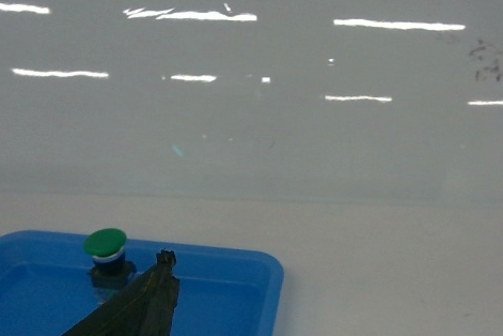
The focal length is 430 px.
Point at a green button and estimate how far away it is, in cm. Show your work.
Position in the image: (106, 242)
Opposite edges: (84, 242), (124, 242)
Size in pixels = 124 - 84 = 40 px
Physical size ≈ 3.7 cm
Distance = focal length · physical size / size in pixels = 430 · 3.7 / 40 = 39.8 cm
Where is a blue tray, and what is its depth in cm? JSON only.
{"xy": [28, 290], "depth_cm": 45.0}
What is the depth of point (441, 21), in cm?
58.4
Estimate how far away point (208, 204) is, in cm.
60.5
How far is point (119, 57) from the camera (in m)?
0.588
